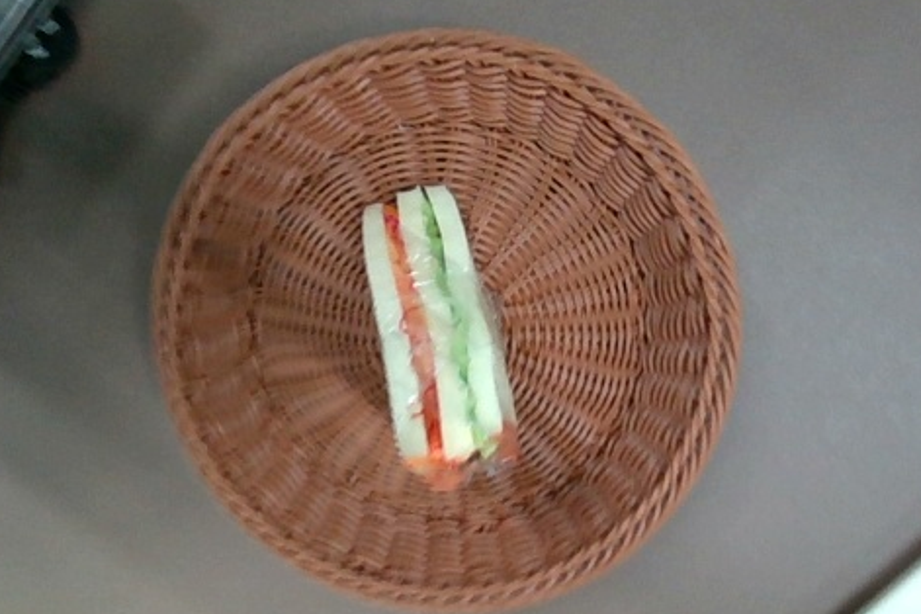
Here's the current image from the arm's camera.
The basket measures 288 mm across.
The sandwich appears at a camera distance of 328 mm.
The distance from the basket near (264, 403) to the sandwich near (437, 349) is 149 mm.
